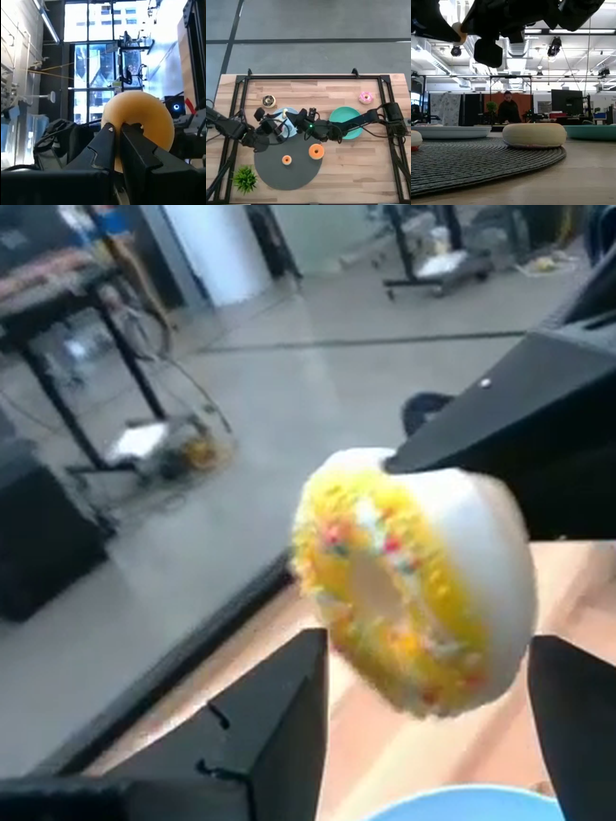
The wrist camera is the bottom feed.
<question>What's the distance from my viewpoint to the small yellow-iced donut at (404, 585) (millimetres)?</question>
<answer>around 89 millimetres</answer>
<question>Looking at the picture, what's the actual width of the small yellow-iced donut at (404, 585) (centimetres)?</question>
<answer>around 4 centimetres</answer>
